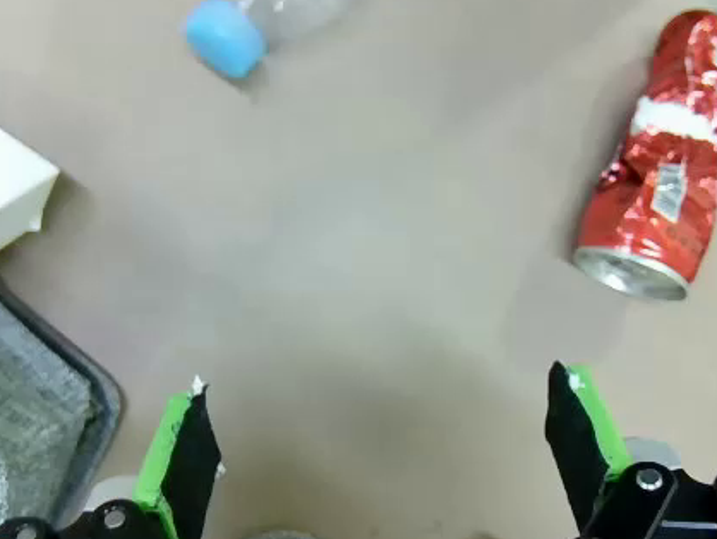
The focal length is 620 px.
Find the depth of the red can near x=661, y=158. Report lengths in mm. Around 231 mm.
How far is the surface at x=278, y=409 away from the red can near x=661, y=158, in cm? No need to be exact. My estimate is 18 cm.
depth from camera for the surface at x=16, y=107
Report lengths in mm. Somewhere near 240 mm.
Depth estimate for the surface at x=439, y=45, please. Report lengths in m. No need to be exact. Close to 0.27 m.
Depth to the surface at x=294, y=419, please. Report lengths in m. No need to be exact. Close to 0.25 m.
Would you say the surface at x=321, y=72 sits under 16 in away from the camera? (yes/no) yes
